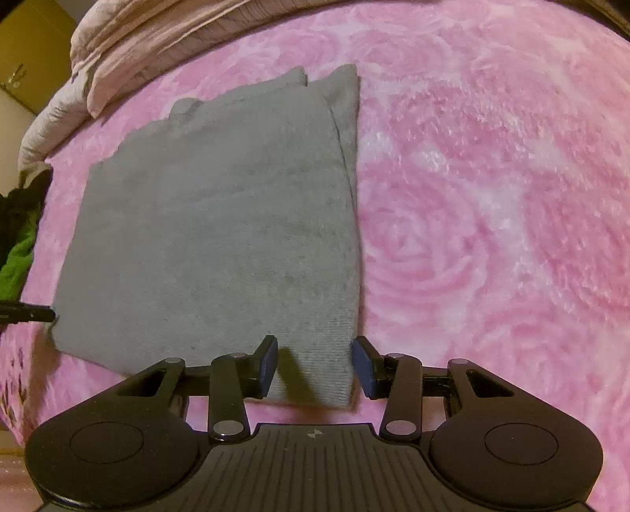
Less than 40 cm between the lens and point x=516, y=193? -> yes
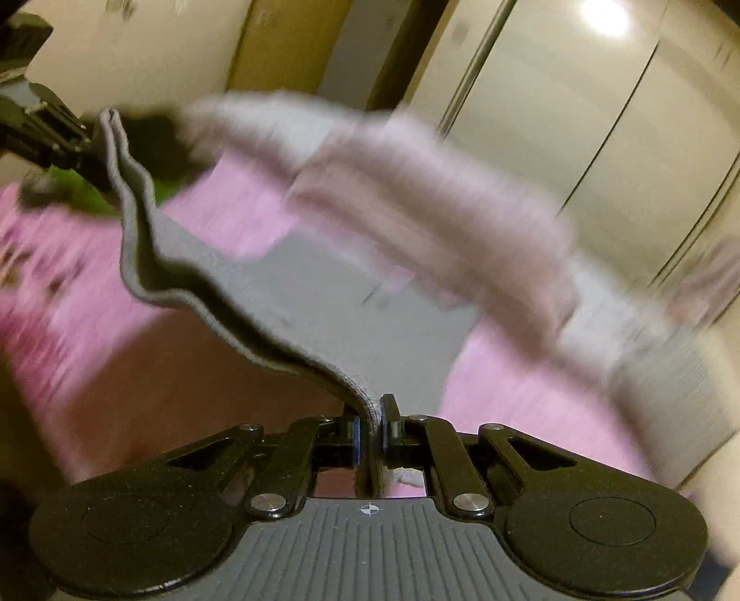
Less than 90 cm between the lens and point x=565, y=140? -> no
